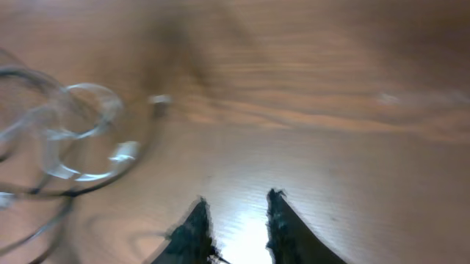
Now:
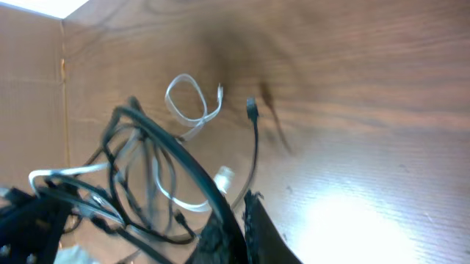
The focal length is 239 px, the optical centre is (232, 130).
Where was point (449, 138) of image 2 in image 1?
[323, 132]
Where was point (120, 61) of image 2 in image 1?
[43, 46]
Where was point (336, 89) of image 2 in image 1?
[251, 91]
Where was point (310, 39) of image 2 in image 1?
[234, 49]
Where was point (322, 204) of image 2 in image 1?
[236, 187]
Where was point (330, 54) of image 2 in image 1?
[249, 63]
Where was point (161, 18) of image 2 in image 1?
[98, 10]
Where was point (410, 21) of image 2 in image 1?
[303, 46]
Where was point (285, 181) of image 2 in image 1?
[206, 169]
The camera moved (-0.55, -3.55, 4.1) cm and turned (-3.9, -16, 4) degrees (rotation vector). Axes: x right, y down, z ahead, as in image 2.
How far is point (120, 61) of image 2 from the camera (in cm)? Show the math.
Same point in image 1: (43, 46)
Lens distortion: small
Without the rotation = (43, 46) rotated by (3.9, 16, -4) degrees = (126, 52)
Shift in y = 52 - 61 = -9 px, too small to triangulate
Estimated depth ≈ 57.1 cm
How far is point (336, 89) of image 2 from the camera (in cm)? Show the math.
Same point in image 1: (251, 91)
Lens distortion: small
Without the rotation = (251, 91) rotated by (3.9, 16, -4) degrees = (319, 67)
Shift in y = 67 - 89 = -22 px
Pixels from centre = 67 - 130 = -63 px
Depth = (focal length × move down - pixels from centre × move ahead) / shift = (239 × (-3.55) - (-63) × 4.1) / (-22) = (-848.45 - (-258.3)) / (-22) = -590.15 / (-22) = 26.8 cm
